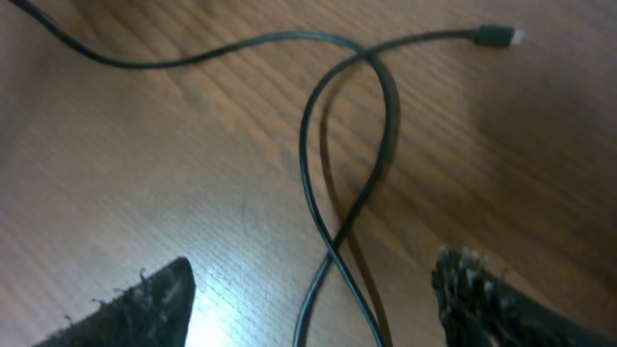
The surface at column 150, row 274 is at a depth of eight inches.
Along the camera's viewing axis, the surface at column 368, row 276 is seven inches out.
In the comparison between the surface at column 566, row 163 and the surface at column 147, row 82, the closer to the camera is the surface at column 566, row 163.
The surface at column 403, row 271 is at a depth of seven inches.
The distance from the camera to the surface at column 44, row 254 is eight inches.
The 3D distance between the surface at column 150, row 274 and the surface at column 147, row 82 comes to five inches.
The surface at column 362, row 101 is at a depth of eight inches.
